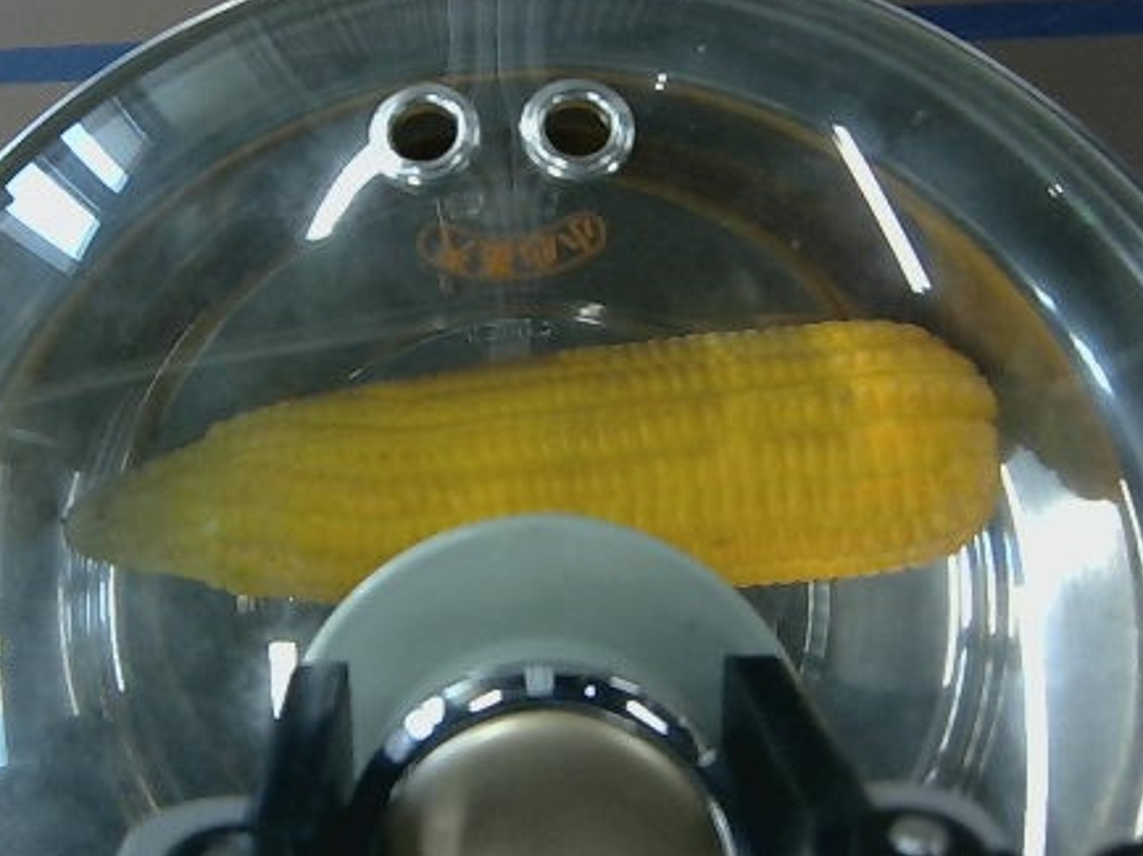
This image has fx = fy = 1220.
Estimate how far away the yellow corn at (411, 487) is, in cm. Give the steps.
Real span ≈ 17.2 cm
Edges: (65, 519), (994, 434)
Span in the image = √((994 − 65)² + (519 − 434)²) = 933 px
Distance = focal length × real span / span in the image = 1220 × 17.2 / 933 = 22.5 cm
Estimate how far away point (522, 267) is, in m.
0.254
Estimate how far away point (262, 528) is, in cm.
23.0
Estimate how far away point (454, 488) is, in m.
0.225
